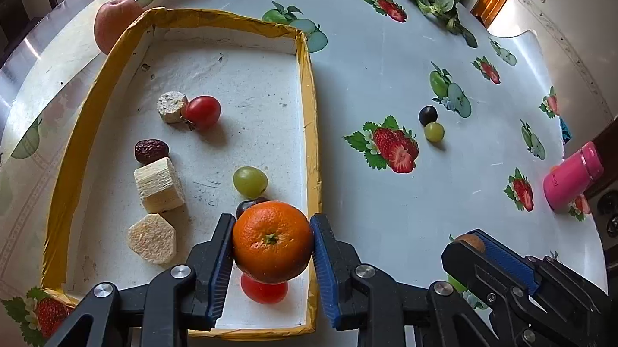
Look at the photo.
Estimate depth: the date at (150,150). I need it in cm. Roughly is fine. about 20 cm
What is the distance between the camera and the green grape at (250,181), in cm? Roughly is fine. about 20 cm
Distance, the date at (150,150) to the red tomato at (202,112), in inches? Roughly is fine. about 2 in
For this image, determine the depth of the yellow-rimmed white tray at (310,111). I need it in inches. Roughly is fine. about 9 in
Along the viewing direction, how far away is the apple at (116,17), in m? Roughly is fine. about 0.23 m
